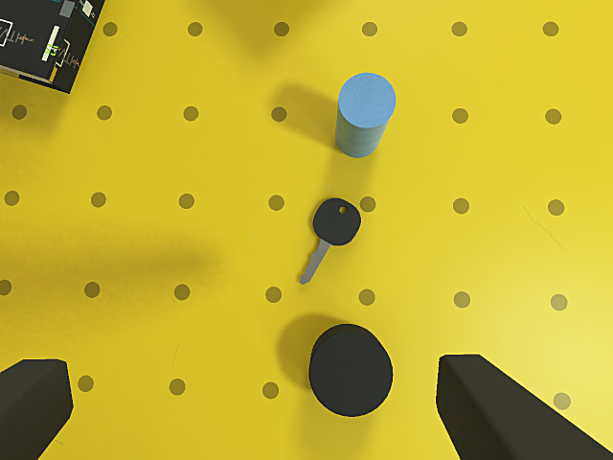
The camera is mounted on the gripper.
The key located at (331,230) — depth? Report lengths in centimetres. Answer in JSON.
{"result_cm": 19.6}
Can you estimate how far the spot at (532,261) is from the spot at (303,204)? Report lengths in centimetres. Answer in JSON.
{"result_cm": 11.3}
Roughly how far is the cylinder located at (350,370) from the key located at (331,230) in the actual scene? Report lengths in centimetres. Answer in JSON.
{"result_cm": 6.4}
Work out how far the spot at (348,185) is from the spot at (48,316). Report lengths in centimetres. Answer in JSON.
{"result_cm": 16.2}
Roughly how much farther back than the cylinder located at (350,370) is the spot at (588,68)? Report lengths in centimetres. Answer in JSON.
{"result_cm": 3.0}
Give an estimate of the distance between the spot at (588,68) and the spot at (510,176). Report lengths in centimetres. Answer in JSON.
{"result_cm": 6.7}
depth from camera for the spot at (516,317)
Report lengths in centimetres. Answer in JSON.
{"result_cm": 19.2}
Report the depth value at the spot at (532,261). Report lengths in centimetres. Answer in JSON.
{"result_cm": 19.4}
